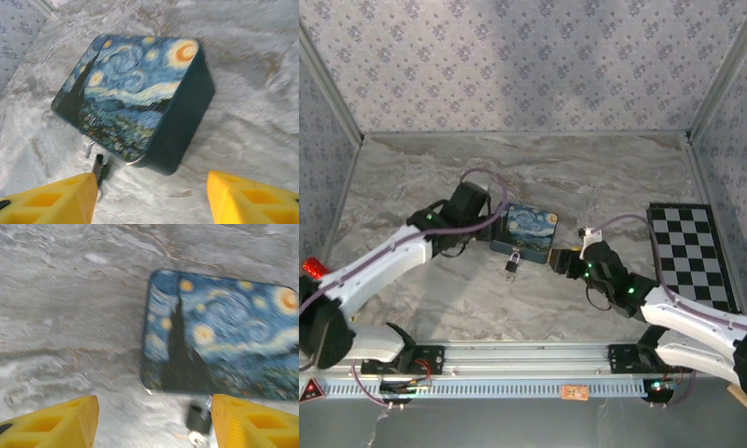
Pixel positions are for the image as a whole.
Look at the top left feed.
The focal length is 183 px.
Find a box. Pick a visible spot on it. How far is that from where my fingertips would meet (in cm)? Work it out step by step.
Where the fingertips would meet: pixel (152, 181), depth ≈ 9.3 cm
Box: pixel (135, 93), depth ≈ 17.5 cm
Ahead = object depth − fingertip depth = 17.5 − 9.3 = 8.2 cm
Right of the fingertips ≈ -1.5 cm
Down from the fingertips ≈ -5.3 cm
Straight-line distance = √(ahead² + right² + down²) = √(8.2² + (-1.5)² + (-5.3)²) = 9.9 cm
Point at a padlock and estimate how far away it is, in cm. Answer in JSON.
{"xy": [100, 168], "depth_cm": 23.9}
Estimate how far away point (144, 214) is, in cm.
19.6
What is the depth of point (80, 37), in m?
0.474
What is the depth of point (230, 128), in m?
0.192
